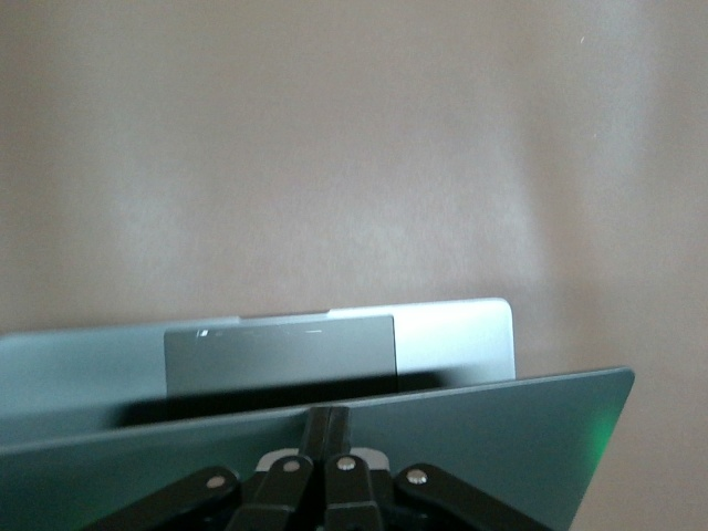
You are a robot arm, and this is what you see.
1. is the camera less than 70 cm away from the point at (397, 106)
yes
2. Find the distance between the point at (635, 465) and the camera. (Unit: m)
about 0.314 m
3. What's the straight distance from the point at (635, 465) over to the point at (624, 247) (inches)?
about 6.4 in
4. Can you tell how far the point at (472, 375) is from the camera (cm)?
about 28.3 cm
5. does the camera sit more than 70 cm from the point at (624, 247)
no
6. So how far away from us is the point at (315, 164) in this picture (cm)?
about 27.0 cm
